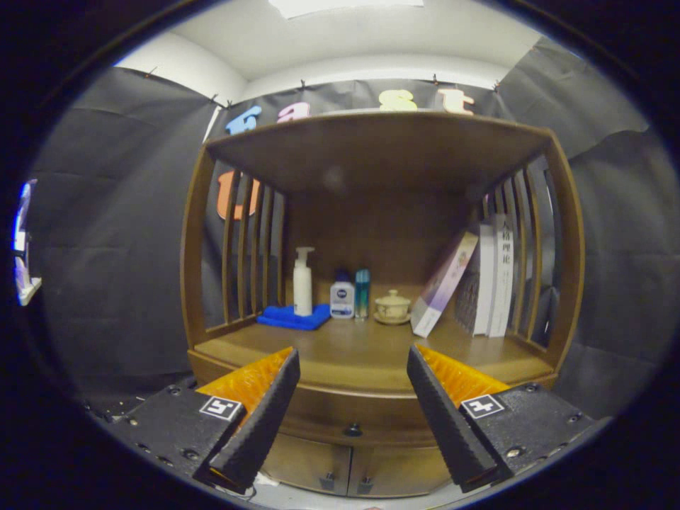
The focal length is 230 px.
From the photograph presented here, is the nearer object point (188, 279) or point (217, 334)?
point (188, 279)

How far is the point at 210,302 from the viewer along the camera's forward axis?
100.0 centimetres

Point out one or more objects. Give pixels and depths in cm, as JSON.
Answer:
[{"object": "closed drawer", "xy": [353, 418], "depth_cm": 20.1}]

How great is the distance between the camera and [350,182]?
0.500 m

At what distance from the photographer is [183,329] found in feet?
2.865

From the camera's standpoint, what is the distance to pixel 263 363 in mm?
122

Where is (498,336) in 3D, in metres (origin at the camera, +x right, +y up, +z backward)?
(0.298, -0.178, -0.327)

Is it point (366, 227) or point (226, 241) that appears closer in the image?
point (226, 241)

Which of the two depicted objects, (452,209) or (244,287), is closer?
(244,287)

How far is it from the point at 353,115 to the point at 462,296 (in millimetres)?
452

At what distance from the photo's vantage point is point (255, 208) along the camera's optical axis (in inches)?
19.20

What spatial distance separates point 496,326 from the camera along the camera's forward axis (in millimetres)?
331

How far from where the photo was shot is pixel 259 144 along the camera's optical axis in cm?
30.9

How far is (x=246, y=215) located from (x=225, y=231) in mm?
72

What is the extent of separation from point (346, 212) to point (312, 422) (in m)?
0.529

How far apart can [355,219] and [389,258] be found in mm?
141

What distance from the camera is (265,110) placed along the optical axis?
1071 millimetres

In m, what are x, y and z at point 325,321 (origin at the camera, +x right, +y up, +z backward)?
(-0.034, -0.172, -0.497)
